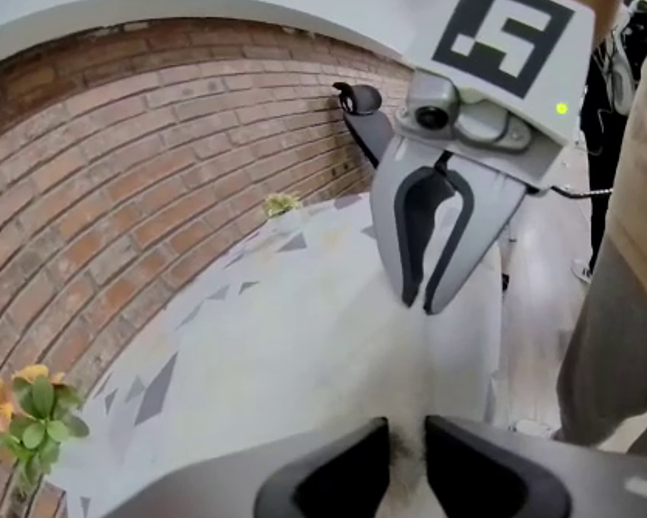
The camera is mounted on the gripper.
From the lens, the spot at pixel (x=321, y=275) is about 28 centimetres away.
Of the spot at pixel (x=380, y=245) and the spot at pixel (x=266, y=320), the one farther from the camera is the spot at pixel (x=266, y=320).
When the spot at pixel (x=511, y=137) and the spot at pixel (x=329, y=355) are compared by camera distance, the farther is the spot at pixel (x=329, y=355).
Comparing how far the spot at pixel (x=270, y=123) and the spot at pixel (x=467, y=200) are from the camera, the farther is the spot at pixel (x=270, y=123).
